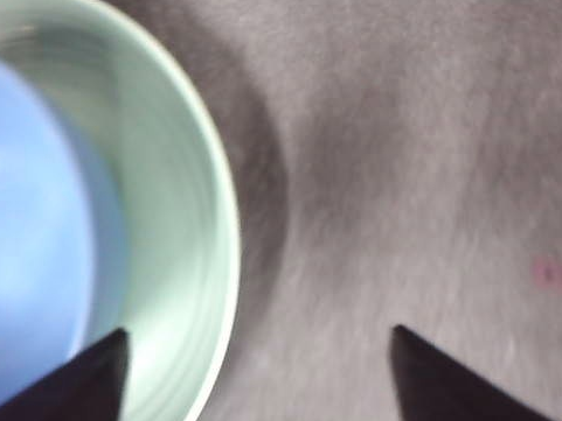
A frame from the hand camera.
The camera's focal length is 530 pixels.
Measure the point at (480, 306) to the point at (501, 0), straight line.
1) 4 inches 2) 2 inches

1

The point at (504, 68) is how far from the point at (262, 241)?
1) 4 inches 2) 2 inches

1

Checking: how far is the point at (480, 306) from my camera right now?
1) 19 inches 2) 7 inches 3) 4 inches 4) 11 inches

2

